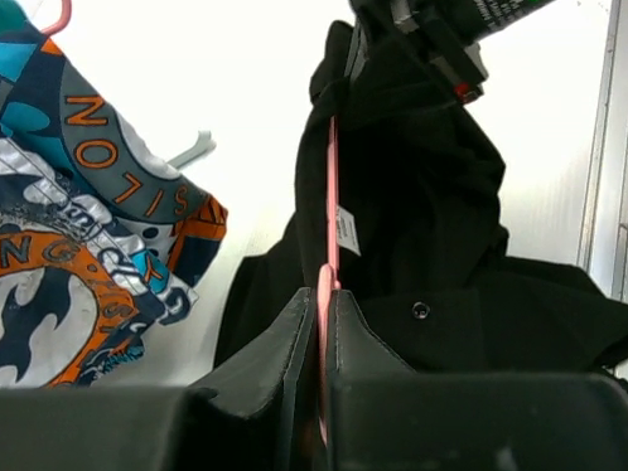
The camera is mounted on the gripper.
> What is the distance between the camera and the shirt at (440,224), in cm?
37.9 cm
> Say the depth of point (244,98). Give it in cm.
54.5 cm
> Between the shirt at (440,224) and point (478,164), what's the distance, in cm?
5.7 cm
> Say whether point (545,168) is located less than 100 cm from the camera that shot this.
yes
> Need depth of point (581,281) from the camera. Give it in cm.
39.4 cm
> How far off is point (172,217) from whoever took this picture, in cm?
32.1 cm
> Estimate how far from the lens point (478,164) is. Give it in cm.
38.3 cm
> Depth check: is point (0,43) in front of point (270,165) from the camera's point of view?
yes
